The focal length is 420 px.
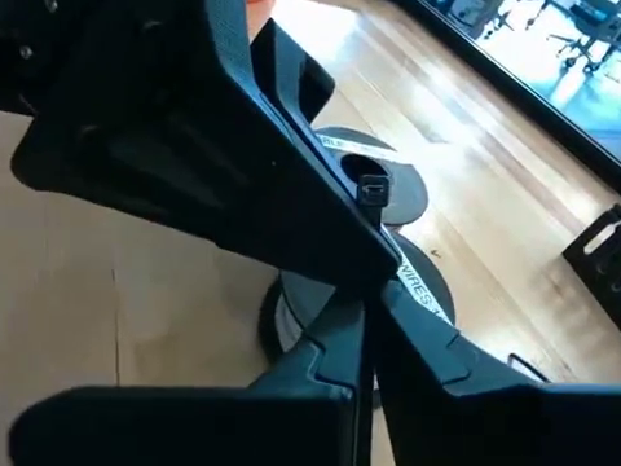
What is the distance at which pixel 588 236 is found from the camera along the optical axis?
25.1 cm

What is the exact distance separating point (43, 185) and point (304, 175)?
5.9 cm

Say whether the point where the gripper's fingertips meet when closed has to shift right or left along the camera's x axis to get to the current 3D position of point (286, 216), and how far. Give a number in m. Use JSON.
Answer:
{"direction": "left", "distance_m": 0.023}

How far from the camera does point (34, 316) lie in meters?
0.14

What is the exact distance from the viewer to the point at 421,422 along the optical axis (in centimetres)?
6.4

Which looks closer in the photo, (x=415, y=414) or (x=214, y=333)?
(x=415, y=414)

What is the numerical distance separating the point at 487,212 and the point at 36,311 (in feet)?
0.78

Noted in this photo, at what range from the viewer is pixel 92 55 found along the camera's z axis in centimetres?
8.4

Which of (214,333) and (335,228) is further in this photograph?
(214,333)

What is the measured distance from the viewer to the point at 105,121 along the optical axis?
90 millimetres

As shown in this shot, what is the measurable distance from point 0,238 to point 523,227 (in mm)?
270

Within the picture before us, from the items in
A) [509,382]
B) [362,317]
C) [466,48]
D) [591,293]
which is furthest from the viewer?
[466,48]

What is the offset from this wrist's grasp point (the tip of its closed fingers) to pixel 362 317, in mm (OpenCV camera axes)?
(-7, -2, -26)

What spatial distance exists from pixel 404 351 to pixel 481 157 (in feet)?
0.91

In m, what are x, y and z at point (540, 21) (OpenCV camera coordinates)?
(1.872, -1.724, 3.290)

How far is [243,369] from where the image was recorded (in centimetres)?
14.6

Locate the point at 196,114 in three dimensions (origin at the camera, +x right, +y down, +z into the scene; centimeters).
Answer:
(-2.4, -2.5, 9.0)

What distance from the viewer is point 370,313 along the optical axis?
90mm

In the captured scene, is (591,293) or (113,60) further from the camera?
(591,293)

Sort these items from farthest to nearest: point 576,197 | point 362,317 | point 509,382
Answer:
point 576,197 > point 362,317 > point 509,382

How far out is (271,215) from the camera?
10.0cm

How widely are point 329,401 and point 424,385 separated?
3.3 cm

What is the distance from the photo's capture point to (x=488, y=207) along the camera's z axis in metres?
0.27

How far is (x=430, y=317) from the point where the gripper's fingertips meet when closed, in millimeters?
28

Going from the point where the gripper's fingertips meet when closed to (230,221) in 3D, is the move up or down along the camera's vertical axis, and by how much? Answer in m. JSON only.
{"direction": "up", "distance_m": 0.021}

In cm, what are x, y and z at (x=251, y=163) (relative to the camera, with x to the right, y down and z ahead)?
(-1.3, -1.5, 9.5)

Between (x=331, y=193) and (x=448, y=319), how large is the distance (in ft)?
0.25
